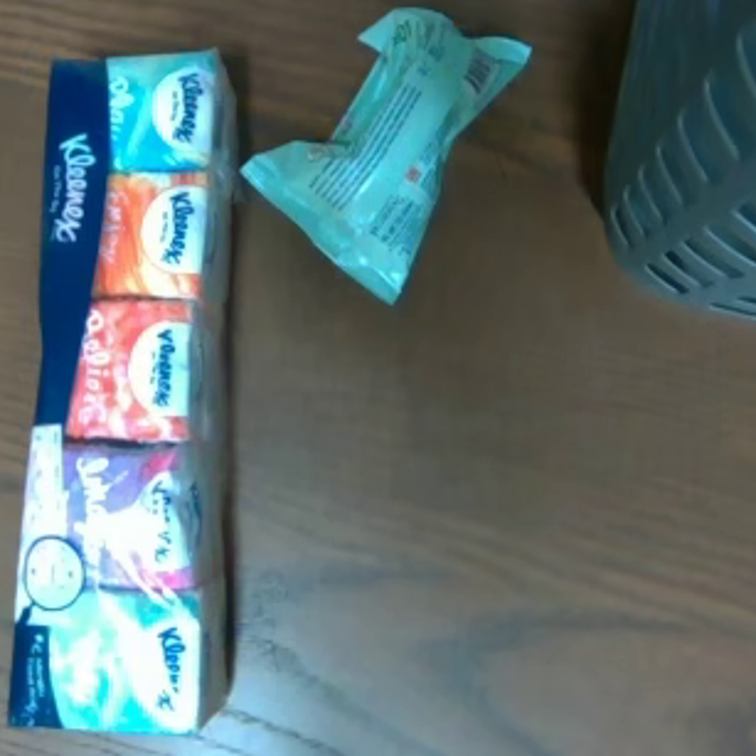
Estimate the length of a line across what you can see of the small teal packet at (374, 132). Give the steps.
True span ~ 11.0 cm
Edge pixels: (315, 241), (440, 15)
Span in the image = sqrt((440 - 315)**2 + (241 - 15)**2) = 258 px
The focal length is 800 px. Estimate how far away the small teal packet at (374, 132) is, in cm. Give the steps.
Distance = focal length * true span / span in the image = 800 * 11.0 / 258 = 34.1 cm
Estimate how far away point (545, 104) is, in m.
0.37
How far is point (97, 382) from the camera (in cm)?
30.4
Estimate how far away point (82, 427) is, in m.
0.30
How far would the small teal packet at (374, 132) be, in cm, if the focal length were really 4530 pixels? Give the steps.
Distance = focal length * true span / span in the image = 4530 * 11.0 / 258 = 193.1 cm
